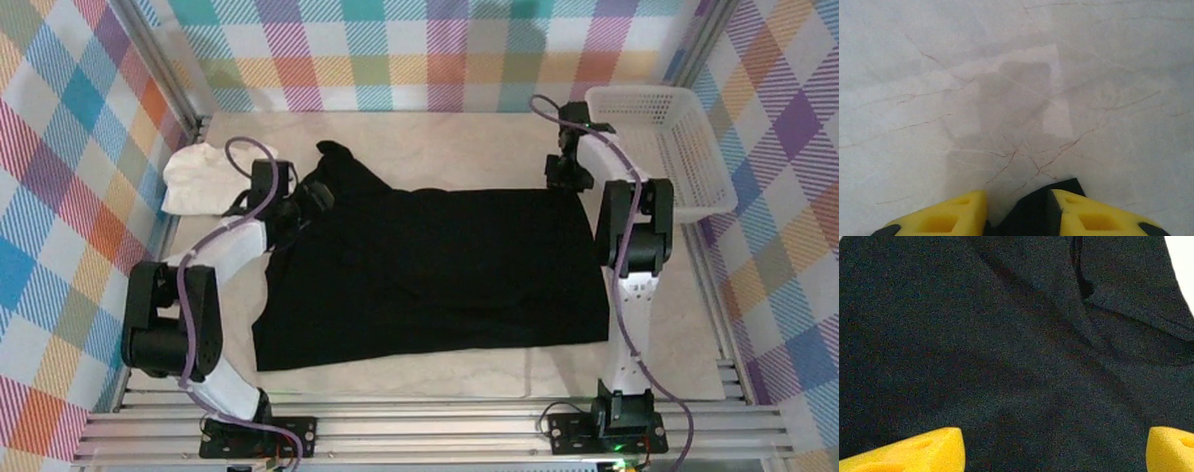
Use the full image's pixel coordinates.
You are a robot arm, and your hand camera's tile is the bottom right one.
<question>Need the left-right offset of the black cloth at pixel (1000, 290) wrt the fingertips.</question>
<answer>left: 2.9 cm</answer>
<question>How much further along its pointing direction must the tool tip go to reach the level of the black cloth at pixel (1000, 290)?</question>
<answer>10.1 cm</answer>
